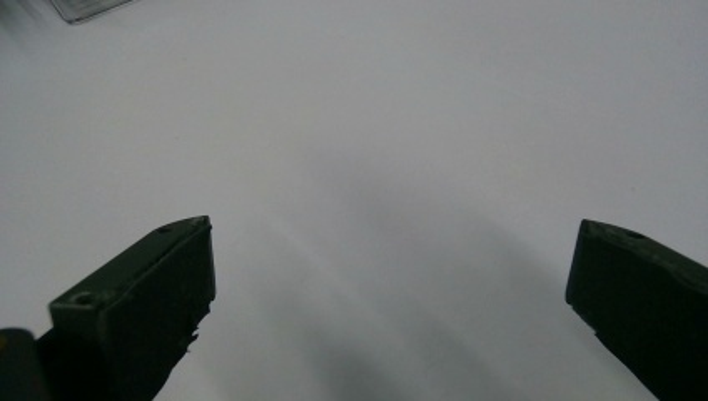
further back: the surface at x=247, y=348 or the surface at x=184, y=84:
the surface at x=184, y=84
the surface at x=57, y=187 range from camera:
17.8 cm
depth to the surface at x=590, y=19:
23.7 cm
proximity winner the surface at x=326, y=348 vs the surface at x=57, y=151:
the surface at x=326, y=348
